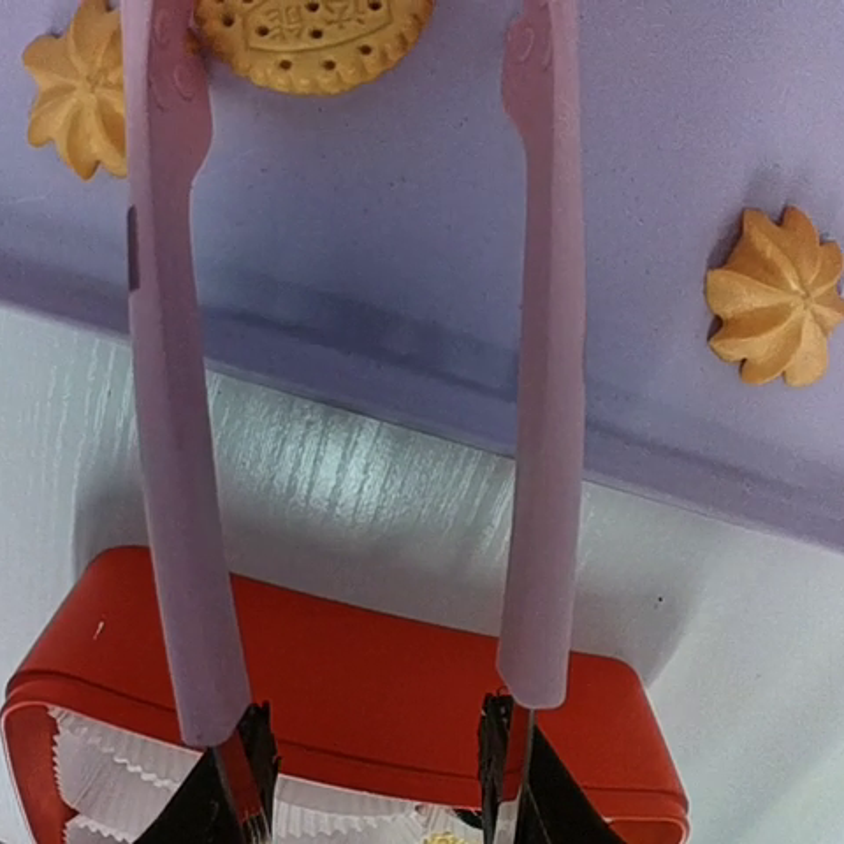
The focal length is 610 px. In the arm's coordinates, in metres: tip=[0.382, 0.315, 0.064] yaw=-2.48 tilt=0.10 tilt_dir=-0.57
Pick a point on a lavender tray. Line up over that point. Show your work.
Lavender tray: at (357, 220)
Spot straight below the gripper: (381, 534)
Gap right in the image ~ -0.004 m
Gap up in the image ~ 0.078 m
Image right, in the arm's axes = (cos(yaw), sin(yaw)) = (cos(-2.48), sin(-2.48)) = (-0.789, -0.614)
Image up, in the arm's axes = (-sin(yaw), cos(yaw)) = (0.614, -0.789)
Move = gap right * image right + gap up * image up = -0.004 * (-0.789, -0.614) + 0.078 * (0.614, -0.789) = (0.051, -0.059) m
New position = tip + move = (0.382, 0.315) + (0.051, -0.059) = (0.433, 0.256) m
Distance to move = sqrt(0.051**2 + (-0.059)**2) = 0.078 m
Lined up before the move (within 0.02 m)? 0.078 >= 0.02, so no
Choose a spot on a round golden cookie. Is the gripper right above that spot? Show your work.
Round golden cookie: at (291, 44)
Spot straight below the gripper: (381, 534)
Gap right in the image ~ -0.016 m
Gap up in the image ~ 0.115 m
Image right, in the arm's axes = (cos(yaw), sin(yaw)) = (cos(-2.48), sin(-2.48)) = (-0.789, -0.614)
Image up, in the arm's axes = (-sin(yaw), cos(yaw)) = (0.614, -0.789)
Move = gap right * image right + gap up * image up = -0.016 * (-0.789, -0.614) + 0.115 * (0.614, -0.789) = (0.083, -0.081) m
New position = tip + move = (0.382, 0.315) + (0.083, -0.081) = (0.465, 0.234) m
Distance to move = sqrt(0.083**2 + (-0.081)**2) = 0.116 m
Lined up (within 0.02 m)? 0.116 >= 0.02, so no
